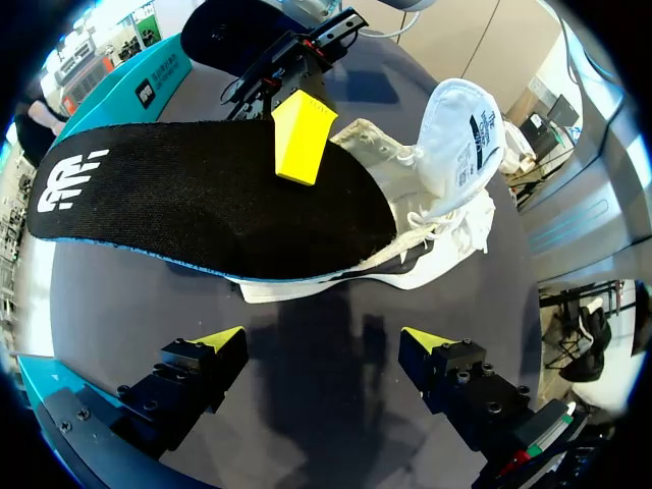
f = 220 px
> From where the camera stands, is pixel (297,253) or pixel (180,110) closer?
pixel (297,253)
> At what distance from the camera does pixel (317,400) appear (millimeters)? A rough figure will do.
The depth is 169 millimetres.
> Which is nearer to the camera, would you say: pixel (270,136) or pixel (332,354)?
Pixel (270,136) is nearer.
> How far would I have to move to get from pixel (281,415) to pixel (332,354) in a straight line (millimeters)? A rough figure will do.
They're about 84 millimetres apart.
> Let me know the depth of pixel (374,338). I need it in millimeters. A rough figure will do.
Depth: 191 millimetres.
